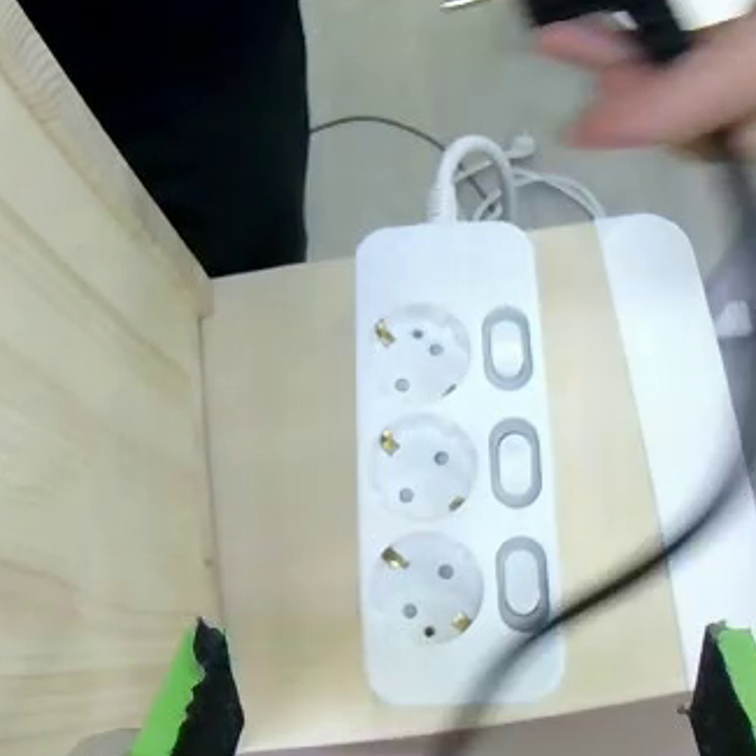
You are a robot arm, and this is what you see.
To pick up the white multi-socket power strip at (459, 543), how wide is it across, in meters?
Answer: About 0.067m.
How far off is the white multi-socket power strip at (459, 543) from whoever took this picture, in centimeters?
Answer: About 28.1cm.
